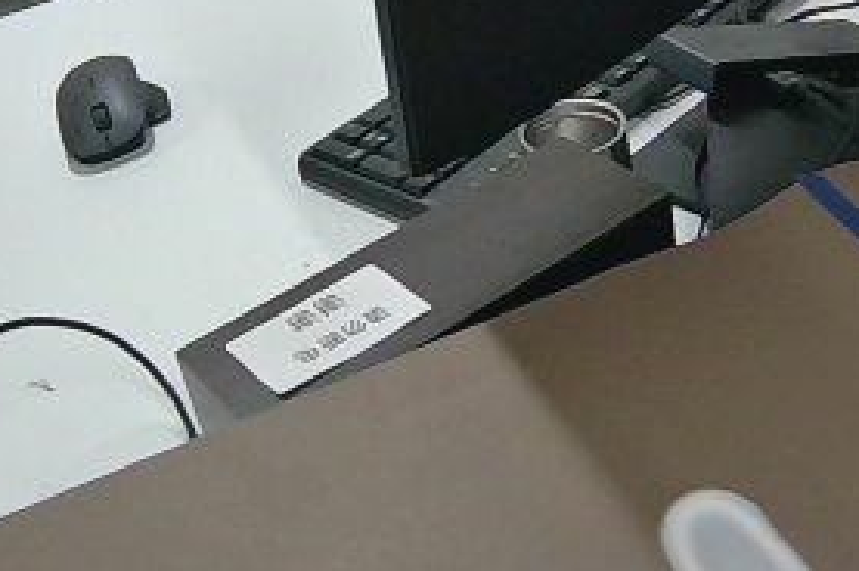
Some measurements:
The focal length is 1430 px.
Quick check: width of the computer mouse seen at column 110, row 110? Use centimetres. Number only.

7.5

